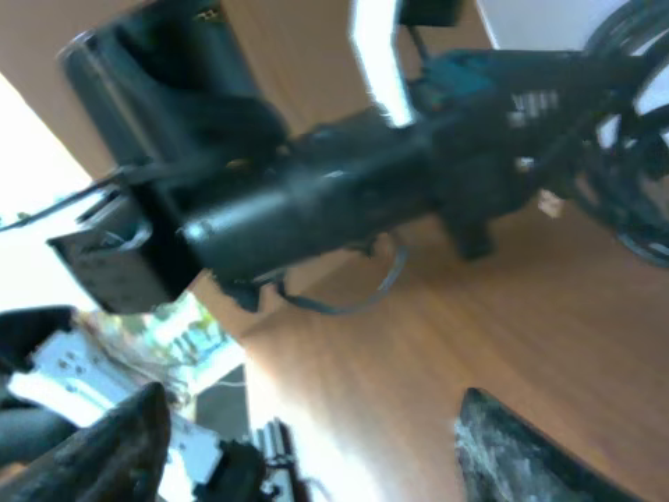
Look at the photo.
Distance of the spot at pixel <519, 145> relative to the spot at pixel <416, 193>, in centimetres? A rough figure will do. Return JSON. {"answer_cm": 5}
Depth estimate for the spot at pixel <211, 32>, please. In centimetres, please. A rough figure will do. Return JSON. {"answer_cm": 16}
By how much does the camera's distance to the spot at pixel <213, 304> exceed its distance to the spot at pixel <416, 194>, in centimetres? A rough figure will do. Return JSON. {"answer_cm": 81}
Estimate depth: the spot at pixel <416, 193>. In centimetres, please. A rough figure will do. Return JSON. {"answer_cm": 19}
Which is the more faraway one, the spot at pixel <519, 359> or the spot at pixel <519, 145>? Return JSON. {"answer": "spot at pixel <519, 359>"}
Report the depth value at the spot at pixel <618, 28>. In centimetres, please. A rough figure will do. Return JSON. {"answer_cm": 20}
